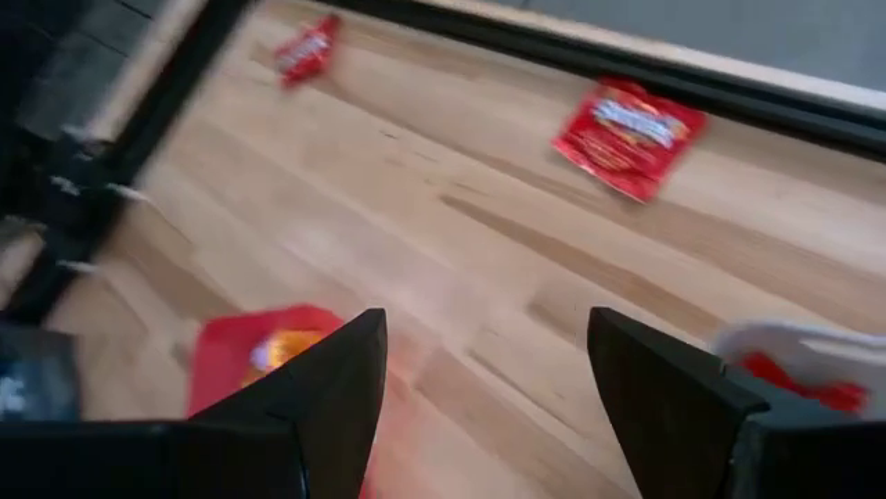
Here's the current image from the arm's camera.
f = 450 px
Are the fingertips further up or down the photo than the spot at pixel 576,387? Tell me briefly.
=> The fingertips are further up in the photo.
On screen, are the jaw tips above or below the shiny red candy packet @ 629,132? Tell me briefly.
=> The jaw tips appear below the shiny red candy packet @ 629,132 in the picture.
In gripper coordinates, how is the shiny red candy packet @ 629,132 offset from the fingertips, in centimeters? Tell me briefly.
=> Estimate: 11.5 cm right, 2.2 cm up and 23.0 cm forward.
